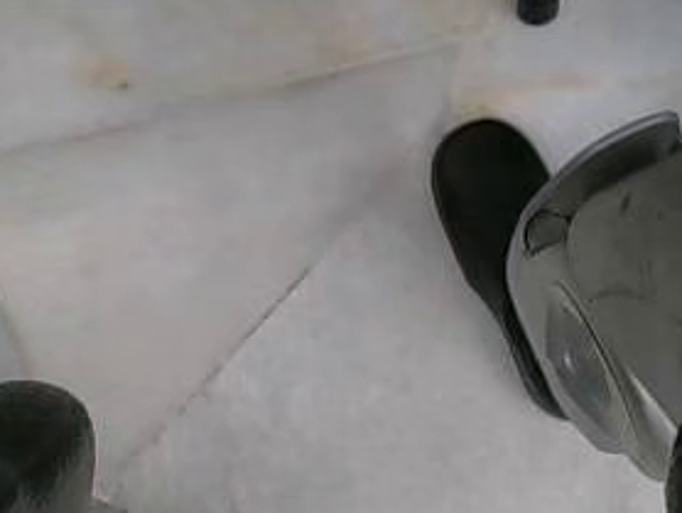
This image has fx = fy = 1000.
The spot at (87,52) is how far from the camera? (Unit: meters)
Depth: 0.63 meters.
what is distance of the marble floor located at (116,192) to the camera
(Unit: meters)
Approximately 0.64 meters.
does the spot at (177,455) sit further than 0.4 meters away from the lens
Yes
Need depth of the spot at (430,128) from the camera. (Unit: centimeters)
Maybe 62 centimeters.
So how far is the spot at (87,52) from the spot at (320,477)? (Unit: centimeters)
It's about 31 centimeters.
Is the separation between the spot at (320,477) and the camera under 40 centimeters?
No
